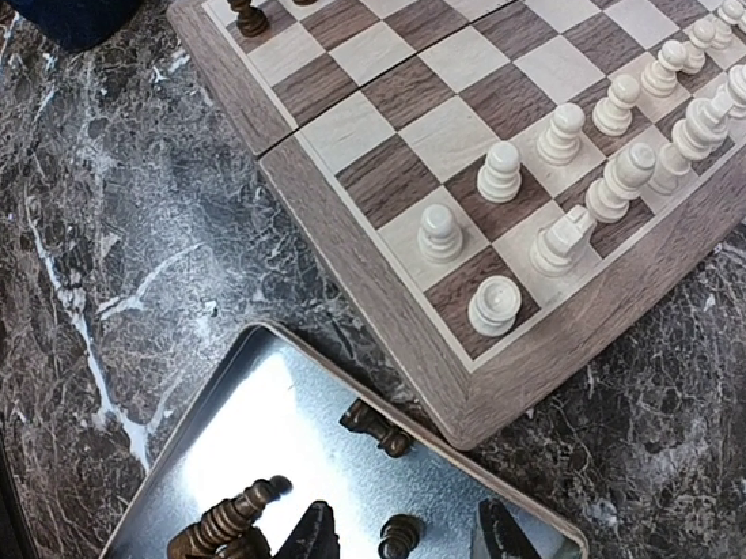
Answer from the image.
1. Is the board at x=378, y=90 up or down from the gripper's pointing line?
up
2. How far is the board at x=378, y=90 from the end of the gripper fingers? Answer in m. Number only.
0.164
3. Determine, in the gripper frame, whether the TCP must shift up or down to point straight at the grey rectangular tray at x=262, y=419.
down
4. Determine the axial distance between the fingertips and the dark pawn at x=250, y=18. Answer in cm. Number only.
17.0
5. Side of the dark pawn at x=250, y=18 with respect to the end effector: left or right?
left
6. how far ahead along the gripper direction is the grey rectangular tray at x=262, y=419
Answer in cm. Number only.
8.1
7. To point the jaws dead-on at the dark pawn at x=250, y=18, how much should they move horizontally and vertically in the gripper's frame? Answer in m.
left: 0.076, up: 0.121
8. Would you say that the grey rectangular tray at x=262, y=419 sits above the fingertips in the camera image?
yes
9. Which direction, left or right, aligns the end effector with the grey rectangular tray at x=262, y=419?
left
